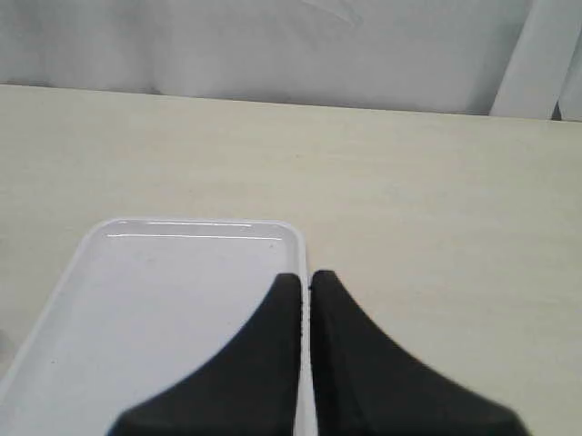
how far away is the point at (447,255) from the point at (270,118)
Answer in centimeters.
32.4 centimeters
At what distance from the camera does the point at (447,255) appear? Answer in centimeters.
41.2 centimeters
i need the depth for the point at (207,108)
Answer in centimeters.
64.9 centimeters
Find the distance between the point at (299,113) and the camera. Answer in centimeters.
64.8 centimeters
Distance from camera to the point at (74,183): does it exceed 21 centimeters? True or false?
true
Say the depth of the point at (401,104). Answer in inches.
26.1 inches
